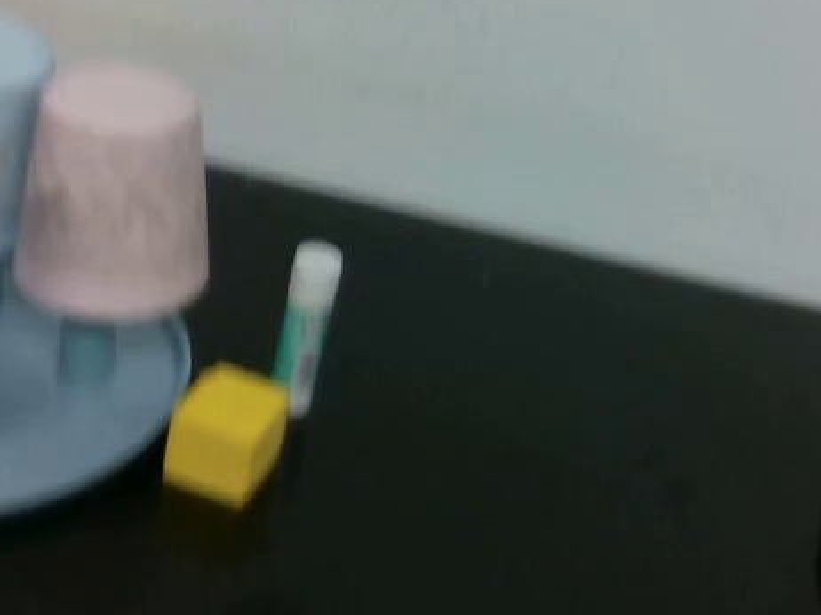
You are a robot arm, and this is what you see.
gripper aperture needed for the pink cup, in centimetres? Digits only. 6.0
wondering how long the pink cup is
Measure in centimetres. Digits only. 9.2
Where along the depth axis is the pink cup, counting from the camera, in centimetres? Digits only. 35.5
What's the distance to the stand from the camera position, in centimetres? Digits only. 39.4
